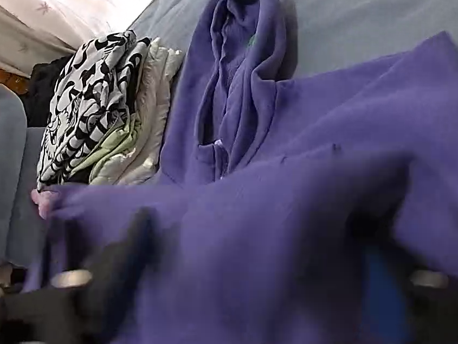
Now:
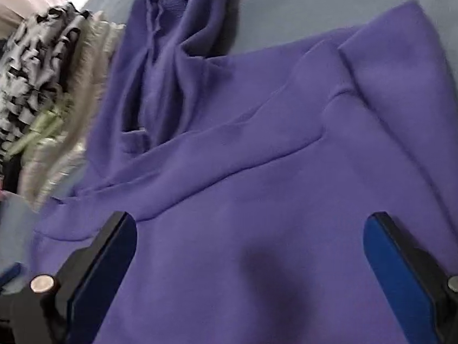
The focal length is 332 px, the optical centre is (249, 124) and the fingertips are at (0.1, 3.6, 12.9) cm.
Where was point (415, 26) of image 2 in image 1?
[447, 53]
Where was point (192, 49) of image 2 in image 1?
[263, 73]
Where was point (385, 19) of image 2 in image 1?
[423, 47]
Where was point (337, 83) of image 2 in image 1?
[391, 101]
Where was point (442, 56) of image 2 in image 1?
out of view
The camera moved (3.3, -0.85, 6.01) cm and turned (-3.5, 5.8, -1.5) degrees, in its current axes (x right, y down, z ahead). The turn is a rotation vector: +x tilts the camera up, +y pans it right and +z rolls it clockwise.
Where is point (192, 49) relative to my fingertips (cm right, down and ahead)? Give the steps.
Same point in image 1: (263, 73)
Lens distortion: small
Corrected for the turn = (263, 73) rotated by (3.5, -5.8, 1.5) degrees = (231, 52)
Parallax in x = 231 - 192 = 39 px
Pixels from centre = 231 - 249 = -18 px
Depth = (focal length * move right - pixels from centre * move ahead) / parallax = (332 * 3.3 - (-18) * 6.01) / 39 = (1095.6 - (-108.18)) / 39 = 1203.78 / 39 = 30.9 cm
Right of the camera ≈ -5.5 cm
Down from the camera ≈ -7.2 cm
From the fingertips = (right, down, depth) - fingertips = (-5.5, -7.2, 30.9) - (0.1, 3.6, 12.9) = (-5.6, -10.8, 18.0) cm
Between the fingers? no
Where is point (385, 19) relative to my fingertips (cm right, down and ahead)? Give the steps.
Same point in image 1: (423, 47)
Lens distortion: large, but it has little effect on this depth
Corrected for the turn = (423, 47) rotated by (3.5, -5.8, 1.5) degrees = (387, 33)
Parallax in y = 33 - 19 = 14 px
Pixels from centre = 33 - 124 = -91 px
Depth = (focal length * move down - pixels from centre * move ahead) / parallax = (332 * (-0.85) - (-91) * 6.01) / 14 = (-282.2 - (-546.91)) / 14 = 264.71 / 14 = 18.9 cm
Right of the camera ≈ 8.5 cm
Down from the camera ≈ -6.6 cm
From the fingertips = (right, down, depth) - fingertips = (8.5, -6.6, 18.9) - (0.1, 3.6, 12.9) = (8.4, -10.2, 6.0) cm
Between the fingers? no
